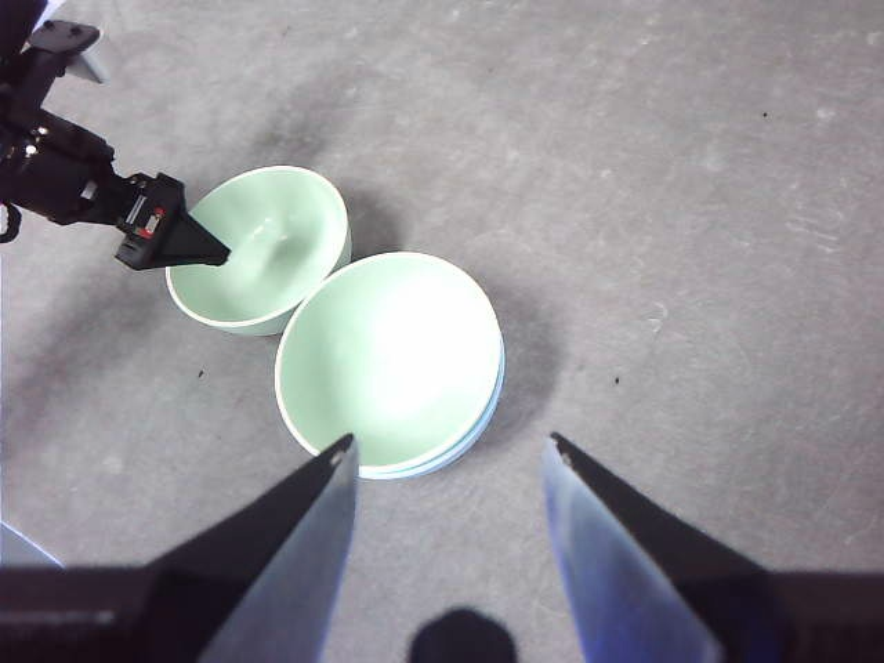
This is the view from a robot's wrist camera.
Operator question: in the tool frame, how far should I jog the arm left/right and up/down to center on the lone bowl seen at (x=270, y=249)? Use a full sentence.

The alignment correction needed for the lone bowl seen at (x=270, y=249) in the gripper frame is 14.7 cm to the left and 4.9 cm down.

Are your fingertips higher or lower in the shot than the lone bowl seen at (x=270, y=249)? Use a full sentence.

In the shot, the fingertips appear lower than the lone bowl seen at (x=270, y=249).

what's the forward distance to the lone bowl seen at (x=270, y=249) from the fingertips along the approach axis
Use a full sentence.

To be level with the lone bowl seen at (x=270, y=249), the gripper must still advance 37.9 cm.

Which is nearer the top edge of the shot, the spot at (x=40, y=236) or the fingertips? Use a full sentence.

The spot at (x=40, y=236) is closer to the top edge than the fingertips.

